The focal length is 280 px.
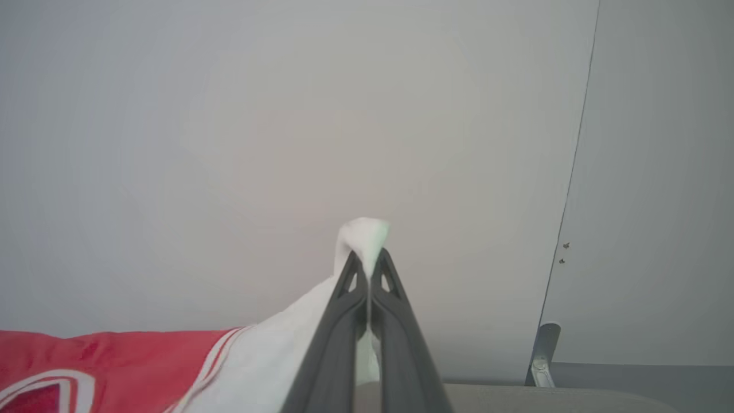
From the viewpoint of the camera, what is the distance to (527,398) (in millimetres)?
404
